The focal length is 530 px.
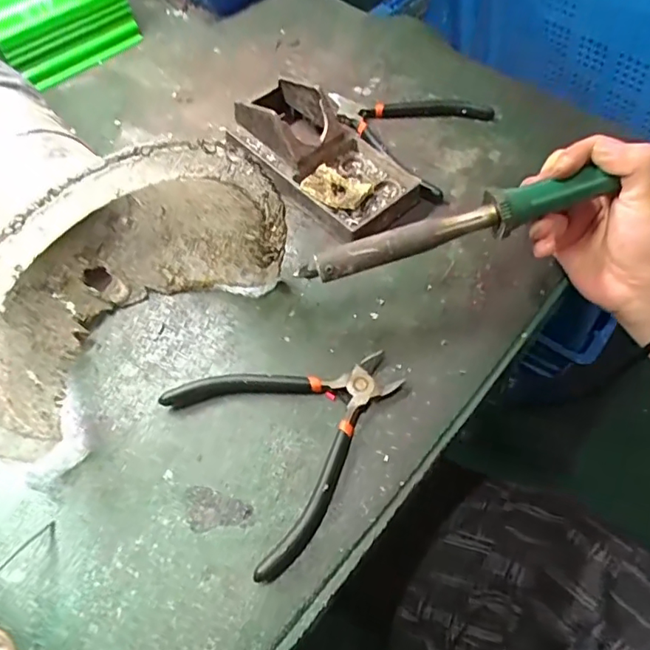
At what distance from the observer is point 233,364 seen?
1.190ft

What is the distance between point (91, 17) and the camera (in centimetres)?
52.5

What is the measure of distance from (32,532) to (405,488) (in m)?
0.223

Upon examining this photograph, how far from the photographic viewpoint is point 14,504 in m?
0.320

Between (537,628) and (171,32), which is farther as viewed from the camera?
(171,32)

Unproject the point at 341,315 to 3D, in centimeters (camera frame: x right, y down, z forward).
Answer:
(1.2, -0.7, 37.9)

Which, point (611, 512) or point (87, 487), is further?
point (611, 512)

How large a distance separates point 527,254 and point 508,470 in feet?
2.567

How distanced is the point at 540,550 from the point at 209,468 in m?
0.257

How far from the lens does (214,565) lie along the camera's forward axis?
29.9cm

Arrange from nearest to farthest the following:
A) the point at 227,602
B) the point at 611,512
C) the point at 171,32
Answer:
the point at 227,602, the point at 171,32, the point at 611,512

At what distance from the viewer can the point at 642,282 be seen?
340mm

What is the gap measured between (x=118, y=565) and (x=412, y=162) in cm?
37.0

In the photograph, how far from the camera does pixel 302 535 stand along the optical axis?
29.5 centimetres

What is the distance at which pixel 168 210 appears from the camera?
1.195 feet

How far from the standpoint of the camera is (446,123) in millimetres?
474

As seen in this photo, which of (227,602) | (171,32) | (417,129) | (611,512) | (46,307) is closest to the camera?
(227,602)

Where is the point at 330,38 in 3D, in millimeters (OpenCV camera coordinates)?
(6, -294, 541)

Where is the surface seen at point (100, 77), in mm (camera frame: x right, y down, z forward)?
(-226, -249, 531)

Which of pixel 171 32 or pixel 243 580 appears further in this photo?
pixel 171 32

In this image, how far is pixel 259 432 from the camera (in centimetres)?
33.7

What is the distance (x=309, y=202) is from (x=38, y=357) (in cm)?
22.0

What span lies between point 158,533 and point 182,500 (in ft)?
0.072
